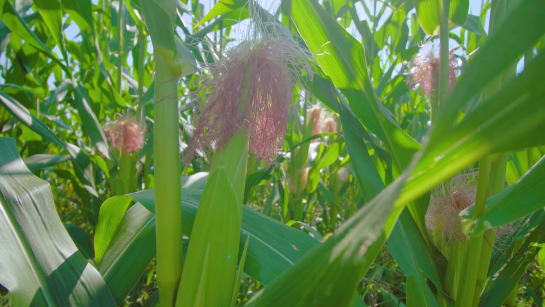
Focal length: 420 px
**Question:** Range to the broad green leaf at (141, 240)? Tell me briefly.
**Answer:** The broad green leaf at (141, 240) appears at a camera distance of 0.456 m.

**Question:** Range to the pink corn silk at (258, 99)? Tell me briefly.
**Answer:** The pink corn silk at (258, 99) appears at a camera distance of 0.369 m.

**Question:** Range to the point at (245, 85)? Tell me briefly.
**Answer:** The point at (245, 85) appears at a camera distance of 0.363 m.

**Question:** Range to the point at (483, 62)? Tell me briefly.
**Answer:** The point at (483, 62) appears at a camera distance of 0.212 m.

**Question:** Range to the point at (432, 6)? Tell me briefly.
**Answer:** The point at (432, 6) appears at a camera distance of 0.422 m.

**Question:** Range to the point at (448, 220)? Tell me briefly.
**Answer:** The point at (448, 220) appears at a camera distance of 0.454 m.

